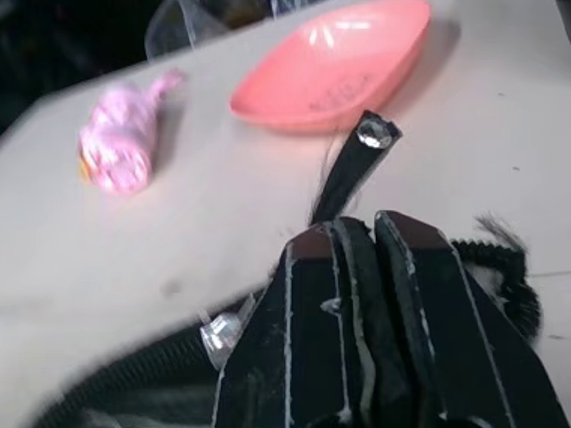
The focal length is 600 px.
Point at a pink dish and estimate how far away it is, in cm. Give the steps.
Position in the image: (344, 60)
Edge pixels: (248, 122), (431, 13)
Span in pixels = √((431 - 248)² + (122 - 13)²) = 213 px
True span ≈ 14.5 cm
Distance from the camera = focal length · true span / span in pixels = 600 · 14.5 / 213 = 40.8 cm
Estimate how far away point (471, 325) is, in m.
0.066
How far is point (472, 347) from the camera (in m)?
0.063
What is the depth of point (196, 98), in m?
0.557
